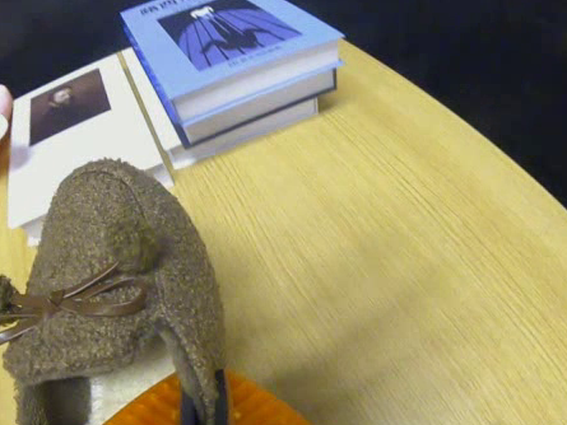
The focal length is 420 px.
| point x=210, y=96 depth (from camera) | 329 millimetres. |
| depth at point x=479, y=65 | 746 millimetres. |
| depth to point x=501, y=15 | 624 millimetres. |
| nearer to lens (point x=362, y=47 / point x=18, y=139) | Point x=18, y=139. |
